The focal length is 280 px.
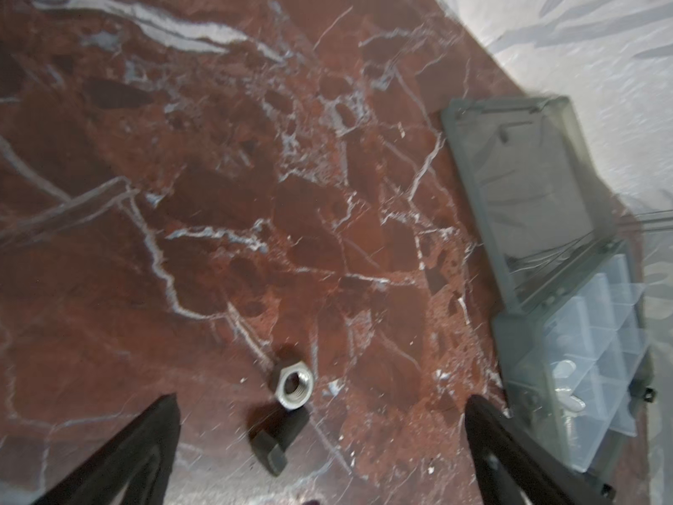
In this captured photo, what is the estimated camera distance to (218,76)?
168 mm

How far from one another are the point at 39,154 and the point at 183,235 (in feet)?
0.219

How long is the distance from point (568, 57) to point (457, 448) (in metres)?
0.456

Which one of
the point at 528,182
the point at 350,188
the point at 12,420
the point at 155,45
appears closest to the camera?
the point at 12,420

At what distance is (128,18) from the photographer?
145mm

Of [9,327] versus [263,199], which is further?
[263,199]

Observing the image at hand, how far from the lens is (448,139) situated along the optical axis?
28.5cm

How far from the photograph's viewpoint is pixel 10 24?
0.392 feet

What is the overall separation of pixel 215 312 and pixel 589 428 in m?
0.363

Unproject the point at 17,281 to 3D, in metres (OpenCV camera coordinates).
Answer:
(-0.137, 0.012, 0.115)

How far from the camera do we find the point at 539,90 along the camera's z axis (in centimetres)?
41.9

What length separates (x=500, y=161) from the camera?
334 mm

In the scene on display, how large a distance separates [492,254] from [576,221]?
0.266 m

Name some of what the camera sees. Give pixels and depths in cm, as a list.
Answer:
- black screw (279, 442): 15.8 cm

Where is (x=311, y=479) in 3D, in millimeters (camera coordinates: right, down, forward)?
(-17, 137, 182)

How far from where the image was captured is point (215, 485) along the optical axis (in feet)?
0.496

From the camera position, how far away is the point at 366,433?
208 mm

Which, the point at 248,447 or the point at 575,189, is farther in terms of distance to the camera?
the point at 575,189
